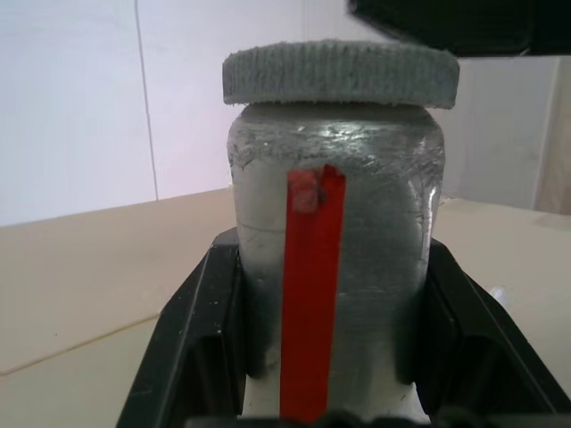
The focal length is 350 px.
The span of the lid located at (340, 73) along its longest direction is 4.3 centimeters.
